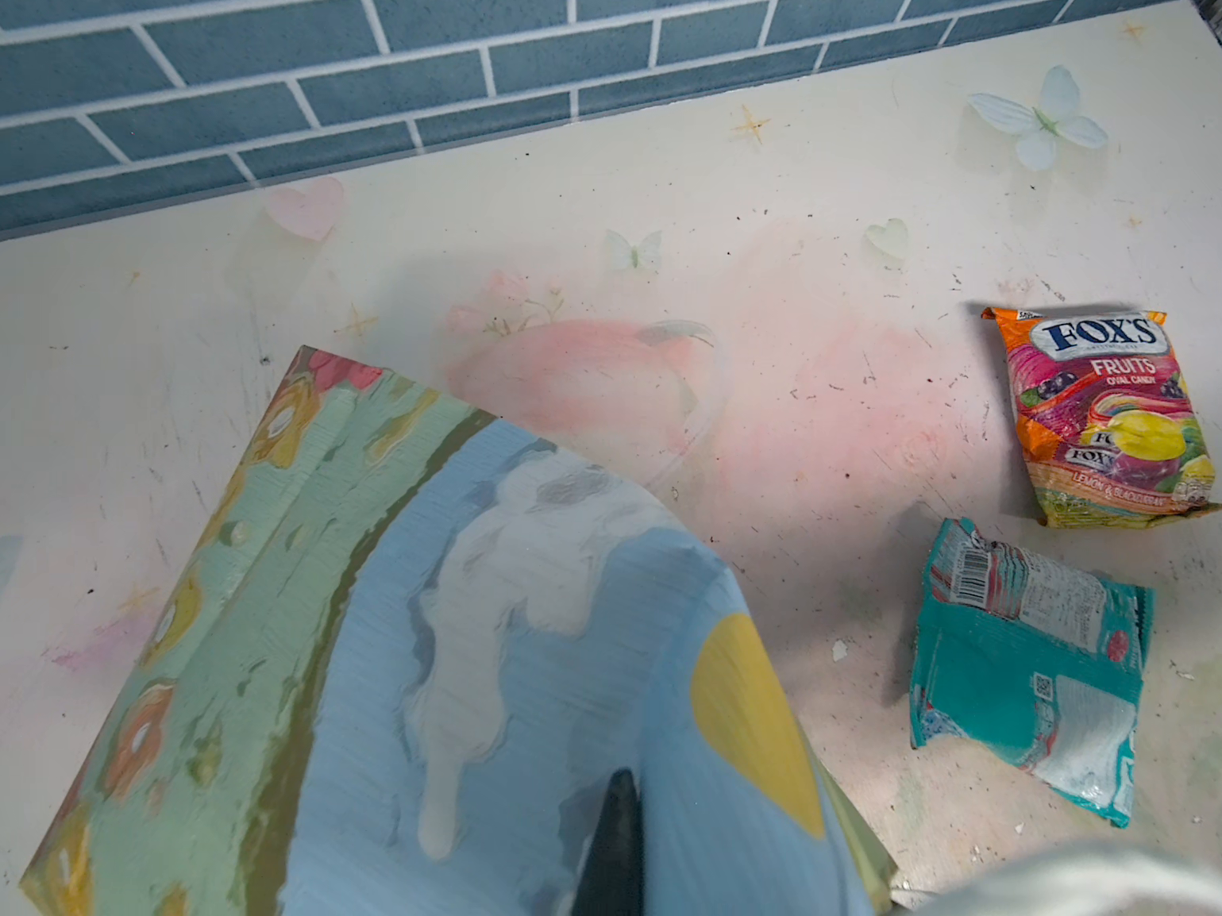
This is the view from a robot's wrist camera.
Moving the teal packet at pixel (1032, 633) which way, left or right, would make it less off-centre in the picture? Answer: Left.
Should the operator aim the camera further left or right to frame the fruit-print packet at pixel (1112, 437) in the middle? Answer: Right.
